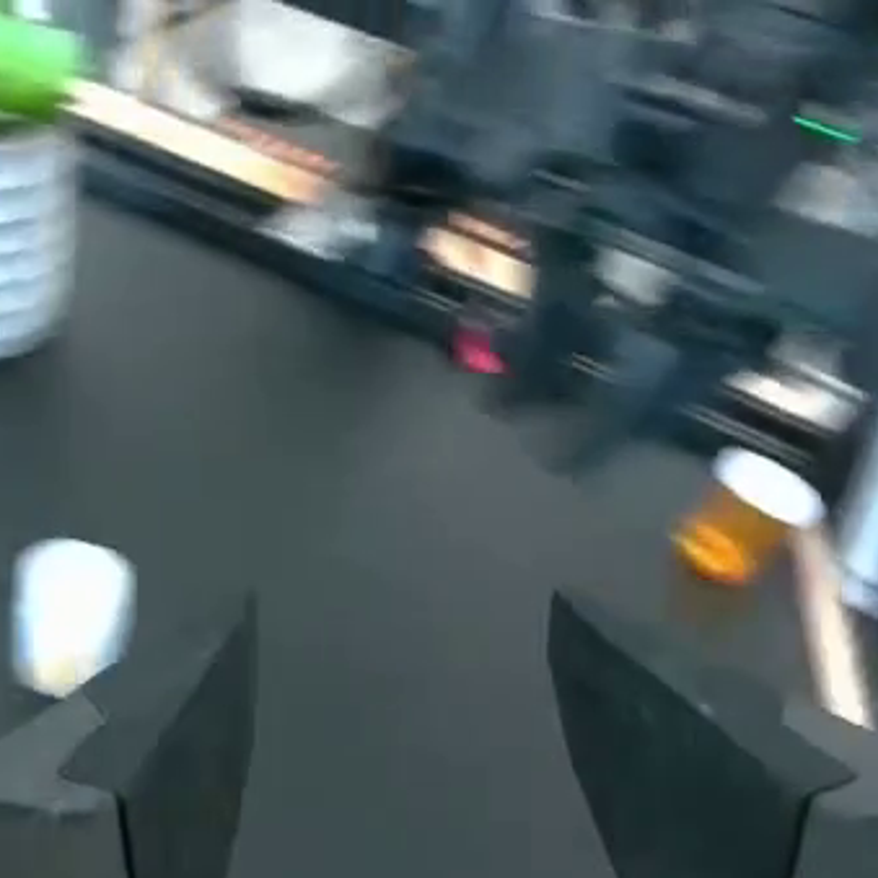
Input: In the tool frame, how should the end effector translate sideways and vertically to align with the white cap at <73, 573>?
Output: 104 millimeters left, 81 millimeters down
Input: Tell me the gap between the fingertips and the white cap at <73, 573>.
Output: roughly 219 millimeters
